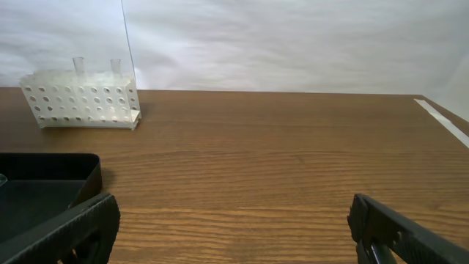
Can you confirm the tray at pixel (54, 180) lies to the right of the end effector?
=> No
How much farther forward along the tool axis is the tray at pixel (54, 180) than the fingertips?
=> 18.7 cm
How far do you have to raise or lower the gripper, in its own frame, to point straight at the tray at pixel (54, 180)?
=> Down by 14.3 cm
